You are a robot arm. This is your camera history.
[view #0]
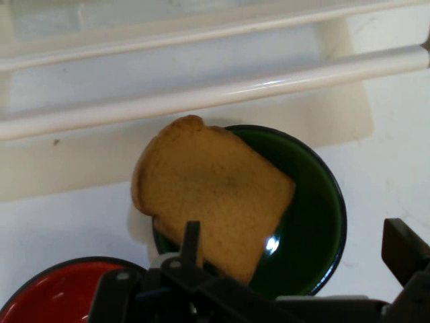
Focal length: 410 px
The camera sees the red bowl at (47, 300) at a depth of 32.5cm.
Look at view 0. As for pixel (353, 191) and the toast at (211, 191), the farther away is pixel (353, 191).
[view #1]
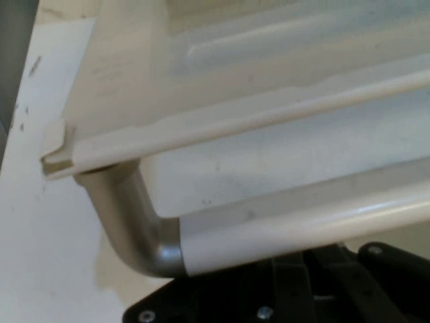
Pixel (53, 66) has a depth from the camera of 34.0cm.
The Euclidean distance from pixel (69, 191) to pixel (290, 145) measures 16.2cm.
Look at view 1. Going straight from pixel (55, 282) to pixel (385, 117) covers 25.1cm.
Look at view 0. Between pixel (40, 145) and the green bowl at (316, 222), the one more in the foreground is the green bowl at (316, 222).
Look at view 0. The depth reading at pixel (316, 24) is 45.0cm.
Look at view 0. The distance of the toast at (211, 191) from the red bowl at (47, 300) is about 15.5cm.
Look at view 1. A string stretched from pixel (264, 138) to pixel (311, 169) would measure 4.0cm.
